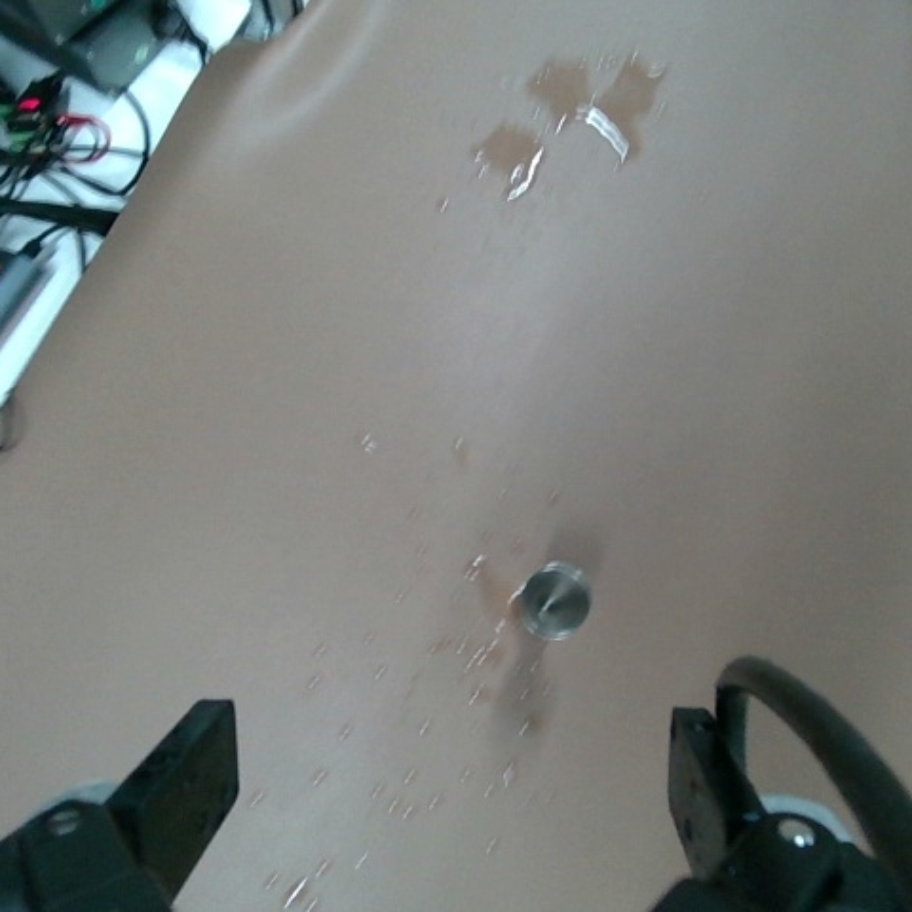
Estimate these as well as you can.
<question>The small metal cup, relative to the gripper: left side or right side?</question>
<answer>Right</answer>
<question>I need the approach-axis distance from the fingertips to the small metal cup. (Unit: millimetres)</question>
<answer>Roughly 343 millimetres</answer>
